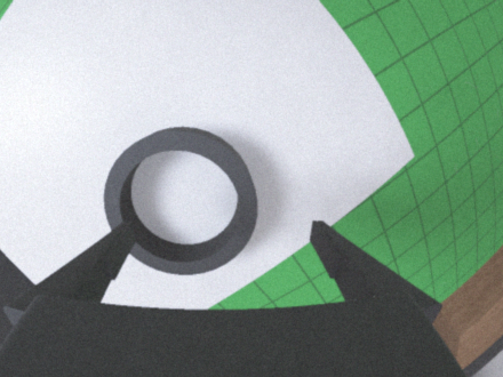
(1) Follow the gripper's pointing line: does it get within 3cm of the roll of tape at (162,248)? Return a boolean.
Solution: False
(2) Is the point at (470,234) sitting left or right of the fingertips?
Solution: Right.
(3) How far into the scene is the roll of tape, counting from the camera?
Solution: About 18.4cm.
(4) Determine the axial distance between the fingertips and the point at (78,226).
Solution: About 5.8cm.
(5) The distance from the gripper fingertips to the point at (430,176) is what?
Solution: About 18.9cm.
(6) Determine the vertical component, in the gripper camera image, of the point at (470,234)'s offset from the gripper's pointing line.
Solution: 4.5cm down.
